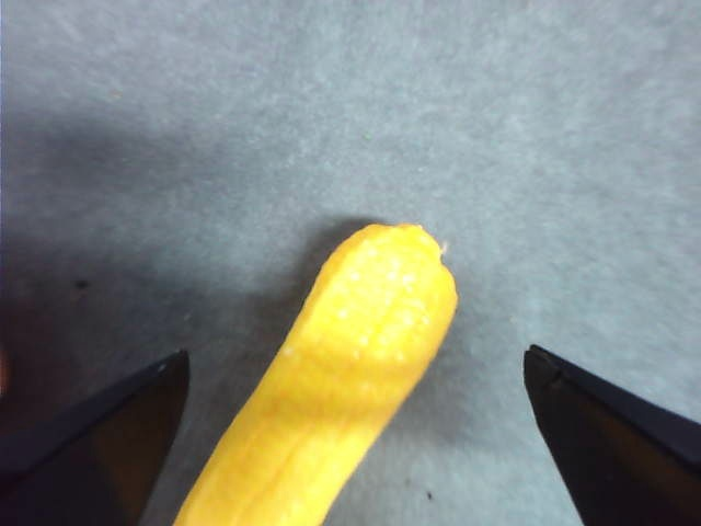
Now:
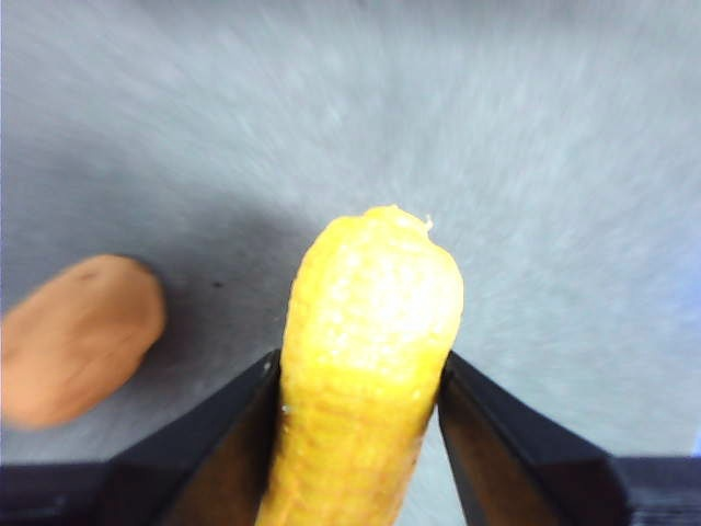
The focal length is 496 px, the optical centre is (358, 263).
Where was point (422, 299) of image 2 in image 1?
moved
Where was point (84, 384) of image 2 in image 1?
out of view
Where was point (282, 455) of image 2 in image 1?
moved
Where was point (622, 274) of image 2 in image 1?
[670, 145]
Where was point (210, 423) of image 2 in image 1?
on the gripper
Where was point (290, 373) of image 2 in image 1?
moved
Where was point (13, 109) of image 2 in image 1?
out of view
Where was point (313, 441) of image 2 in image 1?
moved
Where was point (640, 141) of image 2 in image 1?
out of view
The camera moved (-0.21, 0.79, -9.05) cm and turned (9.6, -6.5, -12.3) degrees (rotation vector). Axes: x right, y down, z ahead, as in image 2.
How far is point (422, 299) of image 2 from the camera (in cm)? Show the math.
Match in image 1: it moved, so can't triangulate
Depth ≈ 9.9 cm
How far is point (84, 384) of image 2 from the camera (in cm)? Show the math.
Match in image 1: out of view, so can't triangulate
Depth ≈ 23.0 cm
